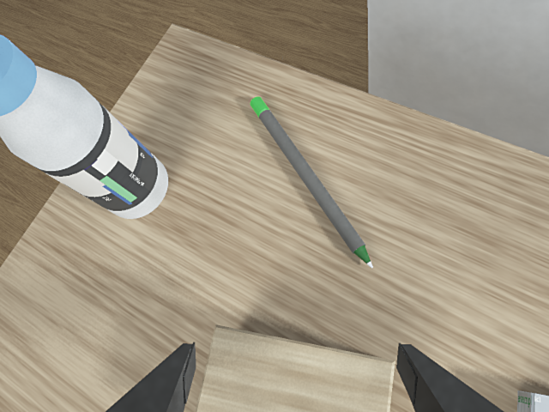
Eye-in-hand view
Q1. Find the depth of the bottle near (75, 138). Measure in inches. Leave out the unit.
A1. 8

Q2. Find the depth of pixel (268, 210). Measure in inches. Leave out the unit.
A2. 10

Q3. Find the depth of the block near (290, 376). Measure in inches. Leave out the unit.
A3. 7

Q4. Find the depth of the pen near (311, 181). Measure in inches. Leave out the unit.
A4. 10

Q5. Find the depth of pixel (313, 257). Measure in inches. Leave out the unit.
A5. 10

Q6. Find the depth of pixel (491, 101). Measure in inches. Leave out the unit.
A6. 29

